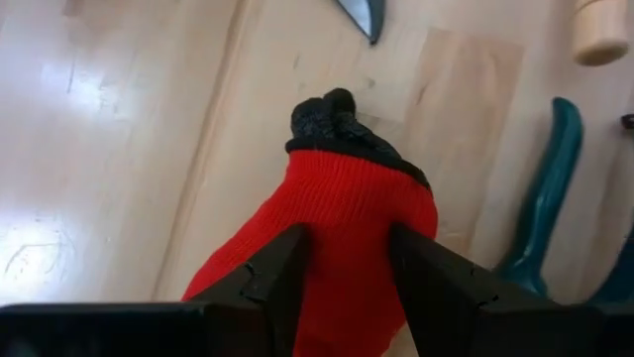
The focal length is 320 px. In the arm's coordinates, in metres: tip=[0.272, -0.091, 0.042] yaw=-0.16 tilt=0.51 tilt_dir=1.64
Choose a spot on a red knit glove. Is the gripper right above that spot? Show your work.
Red knit glove: pixel (341, 233)
Going straight down, the gripper lands at: (349, 237)
Gap right in the picture ≈ -0.001 m
Gap up in the picture ≈ 0.002 m
Picture right, in the arm's axes = (cos(yaw), sin(yaw)) = (cos(-0.16), sin(-0.16)) = (0.987, -0.159)
Picture up, in the arm's axes = (-sin(yaw), cos(yaw)) = (0.159, 0.987)
Move = gap right × picture right + gap up × picture up = -0.001 × (0.987, -0.159) + 0.002 × (0.159, 0.987) = (-0.001, 0.002) m
Goal = tip + move = (0.272, -0.091) + (-0.001, 0.002) = (0.271, -0.089) m
Distance to move = √((-0.001)² + 0.002²) = 0.002 m
Lined up (within 0.02 m)? 0.002 < 0.02, so yes
